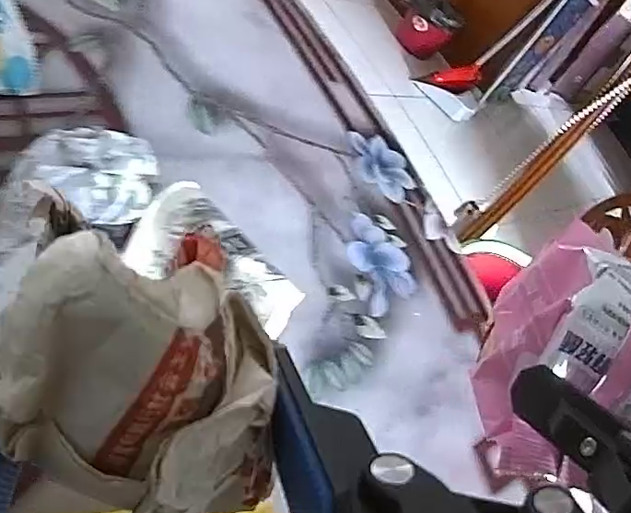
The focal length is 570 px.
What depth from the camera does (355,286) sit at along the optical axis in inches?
14.03

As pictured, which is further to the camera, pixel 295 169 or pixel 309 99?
pixel 309 99

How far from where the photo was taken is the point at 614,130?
3.366 meters

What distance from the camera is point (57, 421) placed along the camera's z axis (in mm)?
79

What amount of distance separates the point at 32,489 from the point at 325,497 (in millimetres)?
180

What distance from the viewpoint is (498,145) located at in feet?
7.622

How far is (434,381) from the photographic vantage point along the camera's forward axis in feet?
1.158

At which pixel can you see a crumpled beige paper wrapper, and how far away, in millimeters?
[137,361], 81 millimeters

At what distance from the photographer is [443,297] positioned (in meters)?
0.397

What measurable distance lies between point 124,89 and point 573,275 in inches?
11.27

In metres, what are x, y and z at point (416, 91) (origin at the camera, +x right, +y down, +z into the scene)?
(0.425, -0.635, 2.175)

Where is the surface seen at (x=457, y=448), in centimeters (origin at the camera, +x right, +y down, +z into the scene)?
(9.4, 11.8, 33.5)

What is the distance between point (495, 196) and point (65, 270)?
0.820 m

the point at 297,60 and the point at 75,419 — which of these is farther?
the point at 297,60

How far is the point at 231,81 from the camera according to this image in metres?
0.400

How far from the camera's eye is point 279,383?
0.341 feet

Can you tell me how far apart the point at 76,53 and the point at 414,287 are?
278 mm

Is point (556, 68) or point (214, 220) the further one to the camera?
point (556, 68)
